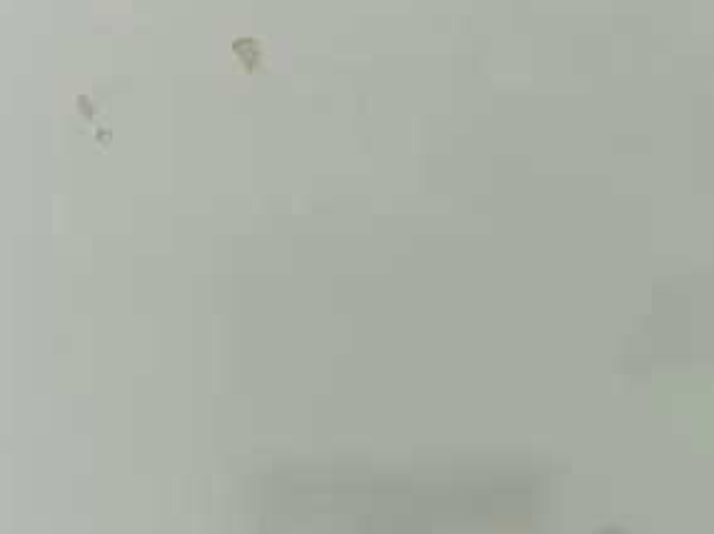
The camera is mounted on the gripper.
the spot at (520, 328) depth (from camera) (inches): 9.9
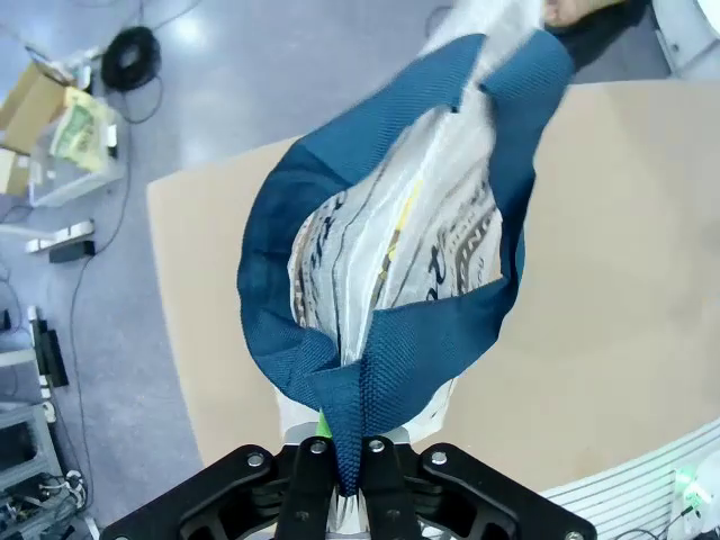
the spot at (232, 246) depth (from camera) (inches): 22.1
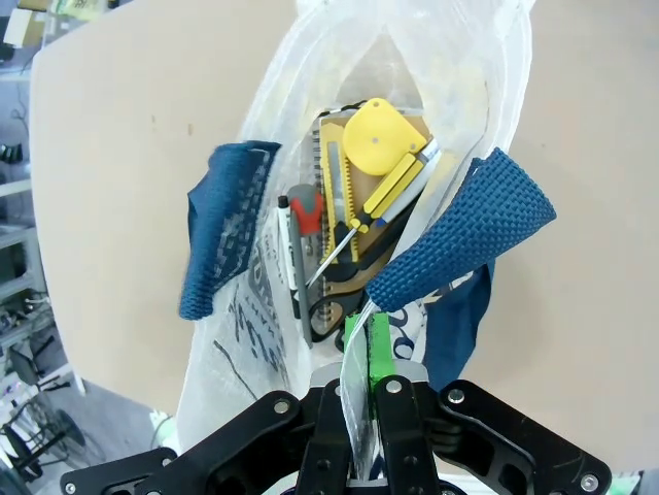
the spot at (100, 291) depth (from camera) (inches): 20.8
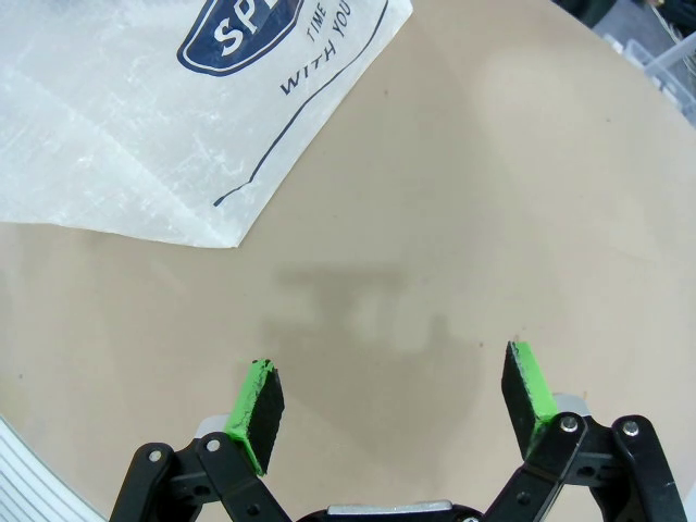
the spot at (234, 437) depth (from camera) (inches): 4.0
